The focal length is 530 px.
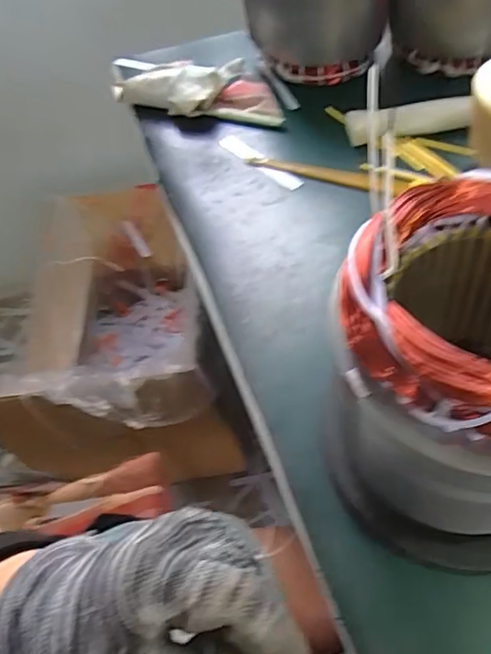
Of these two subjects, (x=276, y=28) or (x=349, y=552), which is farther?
(x=276, y=28)

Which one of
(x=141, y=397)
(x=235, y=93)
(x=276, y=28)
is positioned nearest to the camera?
(x=235, y=93)

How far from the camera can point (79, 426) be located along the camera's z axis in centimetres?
84.4

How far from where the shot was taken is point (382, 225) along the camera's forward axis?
0.776 ft

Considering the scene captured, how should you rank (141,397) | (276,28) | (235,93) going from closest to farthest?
1. (235,93)
2. (276,28)
3. (141,397)

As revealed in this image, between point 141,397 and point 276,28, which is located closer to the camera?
point 276,28

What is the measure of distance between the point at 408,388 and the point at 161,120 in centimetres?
47.8

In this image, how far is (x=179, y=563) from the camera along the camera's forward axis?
0.735ft

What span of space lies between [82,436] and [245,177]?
0.490m

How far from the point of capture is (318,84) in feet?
1.907

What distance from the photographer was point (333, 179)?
0.503 meters

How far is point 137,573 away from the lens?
223 mm

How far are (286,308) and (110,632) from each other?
264mm

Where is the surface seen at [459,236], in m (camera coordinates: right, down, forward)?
(0.116, -0.049, 0.265)

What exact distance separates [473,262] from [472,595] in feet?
0.650

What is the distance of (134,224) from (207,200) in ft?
2.025

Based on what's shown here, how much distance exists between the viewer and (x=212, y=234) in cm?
49.4

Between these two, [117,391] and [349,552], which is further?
[117,391]

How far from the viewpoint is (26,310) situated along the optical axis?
137.2 centimetres

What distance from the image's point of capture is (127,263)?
3.614ft

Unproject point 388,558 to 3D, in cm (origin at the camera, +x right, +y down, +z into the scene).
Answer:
(9.1, 14.2, 32.2)

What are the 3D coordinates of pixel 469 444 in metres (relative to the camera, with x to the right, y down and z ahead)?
(0.094, 0.048, 0.207)

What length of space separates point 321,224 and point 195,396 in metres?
0.381
